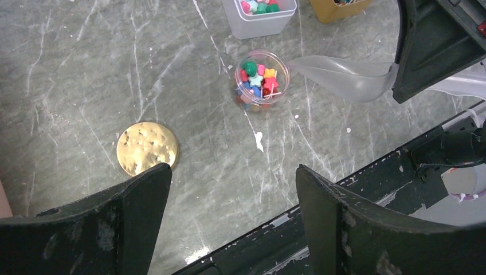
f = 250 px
[request] Looking at the image, how far left or right of the fingertips is the jar at <252, 102> (centimeters)?
[reply] 1.9 centimetres right.
[request] Tell me which way, left or right, the TCP should go for the gold lid at <147, 146>.
[reply] Left.
[request] Quick check: fingertips to the gold lid at <147, 146>, along the approach axis, how far (centimeters)?
[reply] 13.1 centimetres.
[request] Distance from the jaw tips to the jar at <252, 102> along the approach axis (centimeters)?
[reply] 20.0 centimetres.
